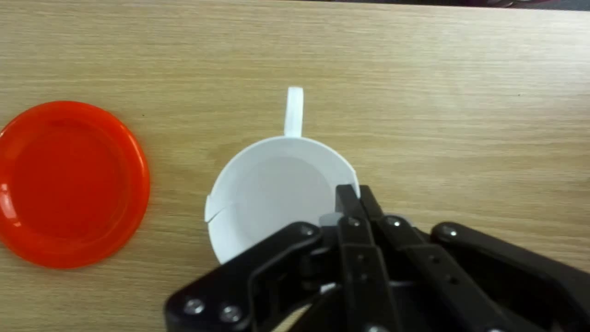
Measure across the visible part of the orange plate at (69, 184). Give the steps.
True size: about 13.6 cm
Opposite edges: (75, 101), (75, 268)
Size in pixels = 268 - 101 = 167 px
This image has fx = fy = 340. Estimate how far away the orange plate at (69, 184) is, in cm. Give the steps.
Depth = focal length * true size / size in pixels = 340 * 13.6 / 167 = 27.7 cm
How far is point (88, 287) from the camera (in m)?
0.281
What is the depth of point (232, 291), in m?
0.090
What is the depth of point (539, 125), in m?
0.284
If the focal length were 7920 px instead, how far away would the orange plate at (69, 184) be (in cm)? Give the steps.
Depth = focal length * true size / size in pixels = 7920 * 13.6 / 167 = 645.0 cm
